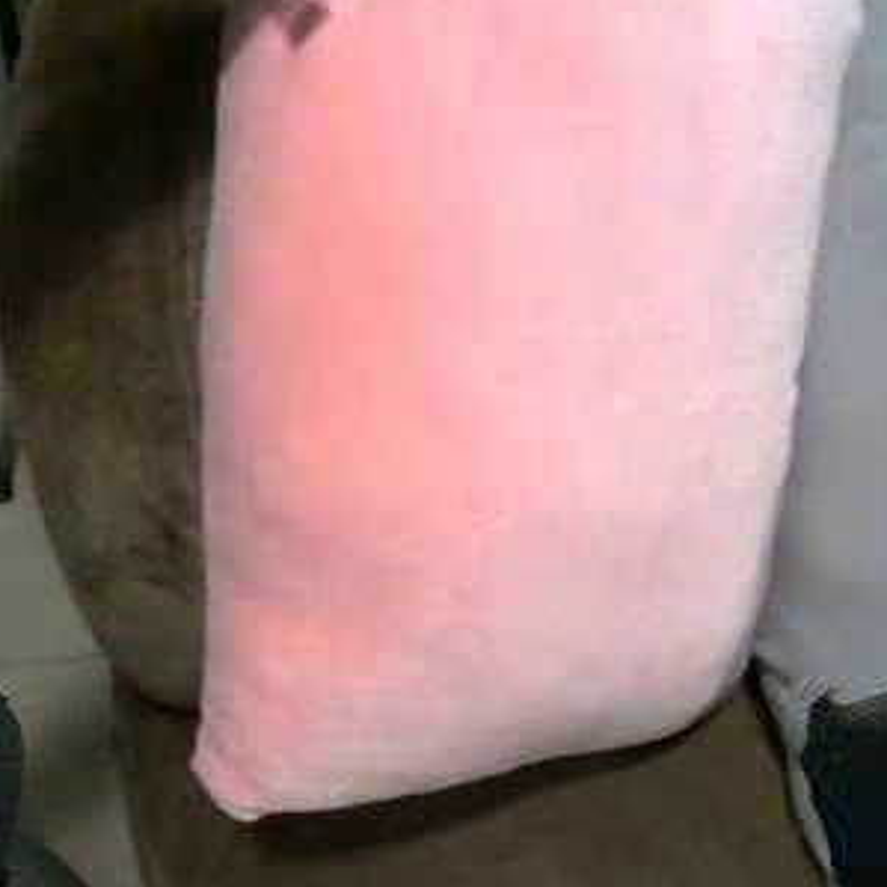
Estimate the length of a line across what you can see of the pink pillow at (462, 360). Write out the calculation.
True size ≈ 20.7 cm
Endpoints: (205, 341), (793, 385)
Apparent size = √((793 − 205)² + (385 − 341)²) = 590 px
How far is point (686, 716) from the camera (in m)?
0.500
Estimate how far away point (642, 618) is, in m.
0.446
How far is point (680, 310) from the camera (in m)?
0.387
